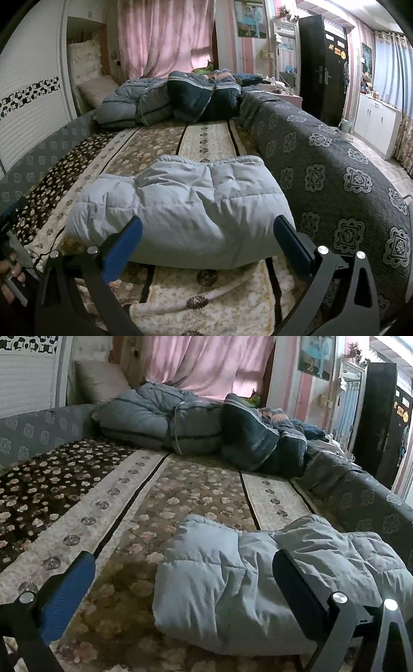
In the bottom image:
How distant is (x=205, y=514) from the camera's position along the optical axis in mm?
689

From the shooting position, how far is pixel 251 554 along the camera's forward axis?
256mm

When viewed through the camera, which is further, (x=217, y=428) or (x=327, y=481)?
(x=217, y=428)

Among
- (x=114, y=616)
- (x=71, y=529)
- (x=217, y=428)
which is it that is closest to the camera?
(x=114, y=616)

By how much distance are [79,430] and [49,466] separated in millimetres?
481

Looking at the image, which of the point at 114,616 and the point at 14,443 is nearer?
the point at 114,616

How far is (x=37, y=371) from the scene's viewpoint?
847mm

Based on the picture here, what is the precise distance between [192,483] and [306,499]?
1.778 feet

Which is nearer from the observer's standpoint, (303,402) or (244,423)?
(244,423)

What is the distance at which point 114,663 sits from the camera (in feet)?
0.762

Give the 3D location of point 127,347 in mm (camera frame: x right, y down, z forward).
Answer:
(-778, -1618, 1680)

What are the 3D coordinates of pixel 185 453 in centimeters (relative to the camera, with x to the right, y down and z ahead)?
(-11.8, -29.6, 124.7)

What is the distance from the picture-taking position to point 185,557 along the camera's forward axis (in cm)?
23.1

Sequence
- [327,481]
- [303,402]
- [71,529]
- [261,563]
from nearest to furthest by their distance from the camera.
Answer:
1. [261,563]
2. [71,529]
3. [327,481]
4. [303,402]

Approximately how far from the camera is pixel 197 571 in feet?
0.708

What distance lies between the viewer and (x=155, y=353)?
1.702m

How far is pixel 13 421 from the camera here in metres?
0.640

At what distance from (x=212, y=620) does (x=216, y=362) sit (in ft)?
7.070

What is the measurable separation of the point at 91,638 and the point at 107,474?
0.701 metres

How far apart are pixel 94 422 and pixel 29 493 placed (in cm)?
90.9

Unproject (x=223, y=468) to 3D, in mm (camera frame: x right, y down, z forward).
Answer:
(93, -195, 1157)

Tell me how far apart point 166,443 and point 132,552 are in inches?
34.73

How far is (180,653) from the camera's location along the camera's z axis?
0.909 ft
